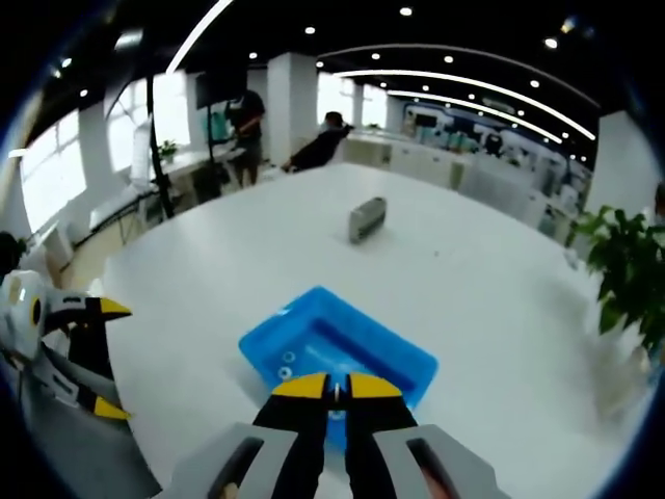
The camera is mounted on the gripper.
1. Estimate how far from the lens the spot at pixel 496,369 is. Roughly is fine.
9 inches
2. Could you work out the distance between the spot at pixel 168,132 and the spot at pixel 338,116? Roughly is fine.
111 inches
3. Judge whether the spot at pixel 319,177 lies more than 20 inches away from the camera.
Yes
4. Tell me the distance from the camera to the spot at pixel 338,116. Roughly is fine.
64 inches
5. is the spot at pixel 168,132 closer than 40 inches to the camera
No
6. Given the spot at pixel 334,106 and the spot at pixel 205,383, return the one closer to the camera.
The spot at pixel 205,383
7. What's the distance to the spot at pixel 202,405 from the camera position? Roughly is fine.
7 inches
